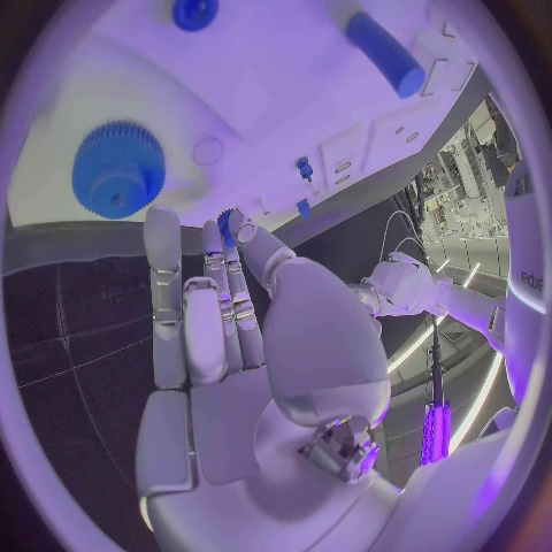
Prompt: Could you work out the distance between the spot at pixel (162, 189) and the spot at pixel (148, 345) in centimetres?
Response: 66.2

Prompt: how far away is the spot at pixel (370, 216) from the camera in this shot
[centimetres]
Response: 62.8

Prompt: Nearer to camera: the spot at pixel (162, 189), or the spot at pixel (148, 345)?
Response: spot at pixel (162, 189)

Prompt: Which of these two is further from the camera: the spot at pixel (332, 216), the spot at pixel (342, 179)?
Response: spot at pixel (332, 216)

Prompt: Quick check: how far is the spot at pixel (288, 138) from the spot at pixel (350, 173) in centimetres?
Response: 13.7

